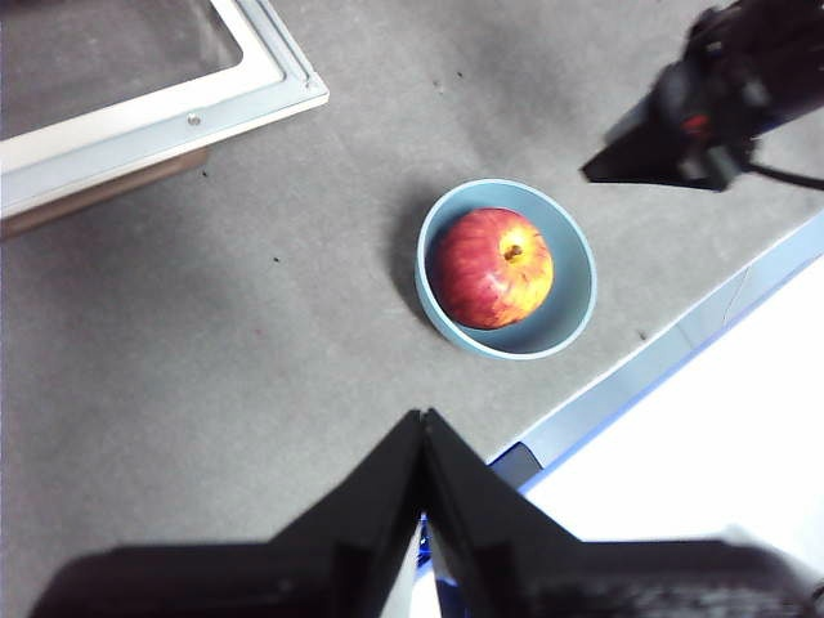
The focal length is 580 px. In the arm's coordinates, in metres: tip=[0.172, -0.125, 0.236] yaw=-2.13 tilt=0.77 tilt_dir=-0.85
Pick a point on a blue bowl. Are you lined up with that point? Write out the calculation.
Blue bowl: at (559, 321)
Where the gripper would land, going straight down: (318, 494)
Offset right in the picture ~ 0.145 m
Offset up in the picture ~ 0.106 m
Picture right, in the arm's axes = (cos(yaw), sin(yaw)) = (cos(-2.13), sin(-2.13)) = (-0.531, -0.848)
Picture up, in the arm's axes = (-sin(yaw), cos(yaw)) = (0.848, -0.531)
Move = offset right * picture right + offset up * picture up = 0.145 * (-0.531, -0.848) + 0.106 * (0.848, -0.531) = (0.013, -0.179) m
Target = tip + move = (0.172, -0.125) + (0.013, -0.179) = (0.185, -0.304) m
Distance to move = sqrt(0.013**2 + (-0.179)**2) = 0.179 m
Lined up (within 0.02 m)? 0.179 >= 0.02, so no
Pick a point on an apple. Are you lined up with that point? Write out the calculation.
Apple: at (493, 258)
Where the gripper would land, going straight down: (318, 494)
Offset right in the picture ~ 0.089 m
Offset up in the picture ~ 0.131 m
Picture right, in the arm's axes = (cos(yaw), sin(yaw)) = (cos(-2.13), sin(-2.13)) = (-0.531, -0.848)
Picture up, in the arm's axes = (-sin(yaw), cos(yaw)) = (0.848, -0.531)
Move = offset right * picture right + offset up * picture up = 0.089 * (-0.531, -0.848) + 0.131 * (0.848, -0.531) = (0.064, -0.145) m
Target = tip + move = (0.172, -0.125) + (0.064, -0.145) = (0.236, -0.270) m
Distance to move = sqrt(0.064**2 + (-0.145)**2) = 0.158 m
Lined up (within 0.02 m)? 0.158 >= 0.02, so no
